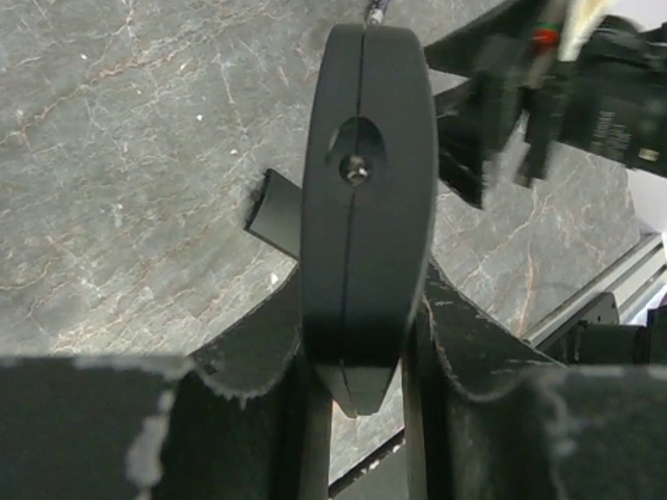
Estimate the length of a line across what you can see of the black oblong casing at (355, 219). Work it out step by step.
Actual span ≈ 1.4 cm
Edge pixels: (304, 215), (431, 226)
Span in pixels = √((431 − 304)² + (226 − 215)²) = 127 px
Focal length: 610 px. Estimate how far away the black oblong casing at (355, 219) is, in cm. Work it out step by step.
Depth = focal length × actual span / span in pixels = 610 × 1.4 / 127 = 6.7 cm
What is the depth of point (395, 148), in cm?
6.9
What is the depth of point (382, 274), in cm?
6.8
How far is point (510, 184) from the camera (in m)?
0.543
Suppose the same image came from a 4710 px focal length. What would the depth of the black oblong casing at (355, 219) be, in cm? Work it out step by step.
Depth = focal length × actual span / span in pixels = 4710 × 1.4 / 127 = 51.9 cm
